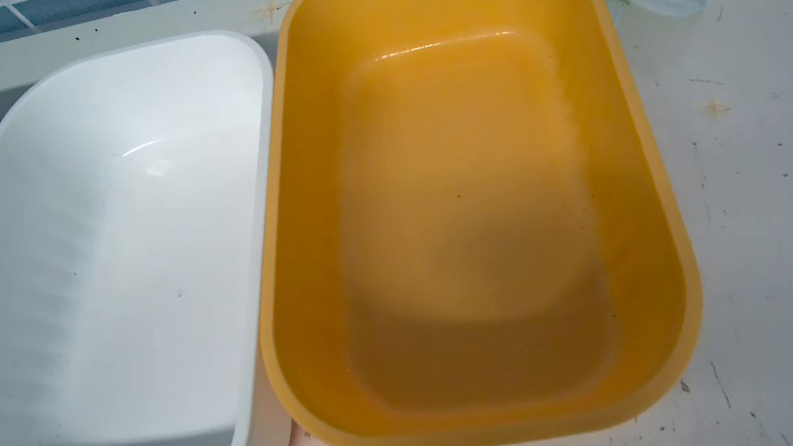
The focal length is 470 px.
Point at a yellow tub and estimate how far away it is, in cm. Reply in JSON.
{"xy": [483, 305], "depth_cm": 23.6}
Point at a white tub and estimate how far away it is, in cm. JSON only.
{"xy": [81, 383], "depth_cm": 25.5}
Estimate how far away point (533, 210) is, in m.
0.252
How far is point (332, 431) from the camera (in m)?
0.164
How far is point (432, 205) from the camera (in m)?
0.263
